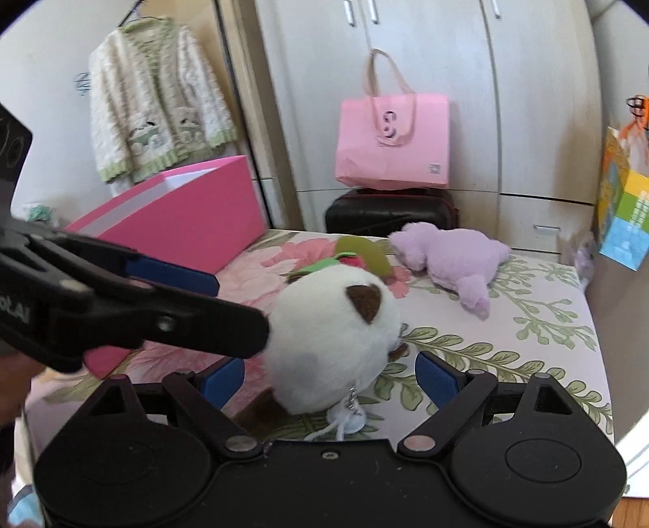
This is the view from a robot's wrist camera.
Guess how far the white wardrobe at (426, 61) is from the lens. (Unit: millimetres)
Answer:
about 640mm
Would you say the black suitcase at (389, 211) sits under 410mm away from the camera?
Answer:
no
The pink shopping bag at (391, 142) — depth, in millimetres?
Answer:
about 722mm
